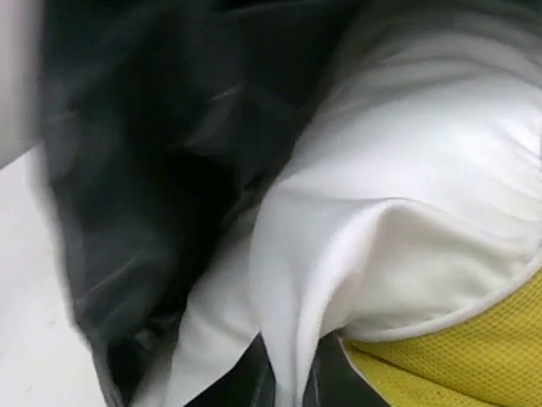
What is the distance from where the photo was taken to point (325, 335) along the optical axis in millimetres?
126

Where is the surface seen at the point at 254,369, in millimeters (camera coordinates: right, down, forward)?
(-3, 31, 103)

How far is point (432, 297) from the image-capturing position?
133 millimetres

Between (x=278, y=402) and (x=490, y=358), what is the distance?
0.07 m

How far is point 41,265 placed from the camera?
0.55m

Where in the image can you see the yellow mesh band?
(531,339)

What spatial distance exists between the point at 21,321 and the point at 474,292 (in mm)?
462

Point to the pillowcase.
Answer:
(176, 126)

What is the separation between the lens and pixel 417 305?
0.436 feet

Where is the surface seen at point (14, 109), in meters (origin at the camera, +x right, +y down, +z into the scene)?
(-0.331, -0.120, 0.773)

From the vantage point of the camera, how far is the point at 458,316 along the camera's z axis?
0.13m

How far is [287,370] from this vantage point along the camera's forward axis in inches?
4.06

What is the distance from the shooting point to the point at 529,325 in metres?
0.13

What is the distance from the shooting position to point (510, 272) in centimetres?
13.1
